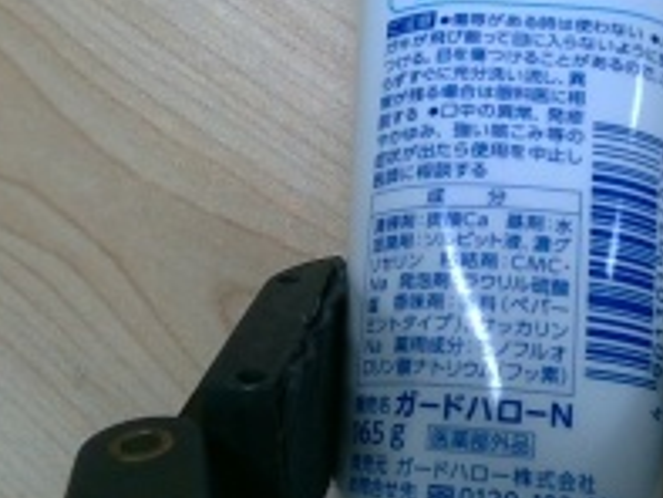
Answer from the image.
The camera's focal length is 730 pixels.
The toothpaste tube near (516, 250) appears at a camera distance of eight centimetres.
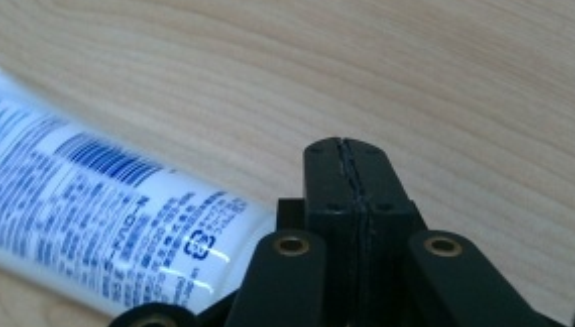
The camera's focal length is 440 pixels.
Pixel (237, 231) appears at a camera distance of twelve centimetres.
